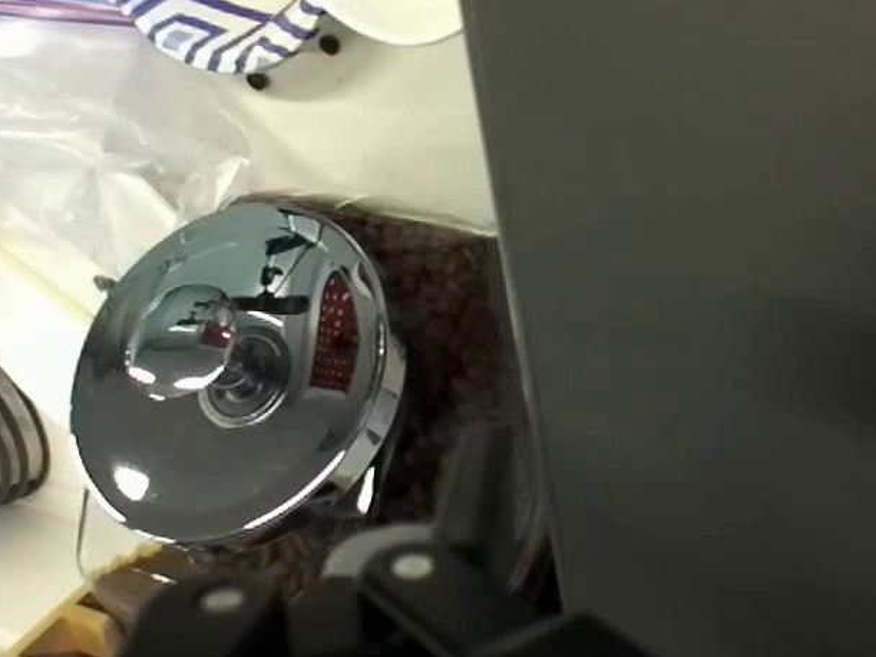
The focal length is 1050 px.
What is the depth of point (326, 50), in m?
0.472
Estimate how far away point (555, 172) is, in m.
0.183
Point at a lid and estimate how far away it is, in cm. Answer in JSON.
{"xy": [238, 350], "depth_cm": 36.4}
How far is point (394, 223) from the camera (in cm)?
41.2
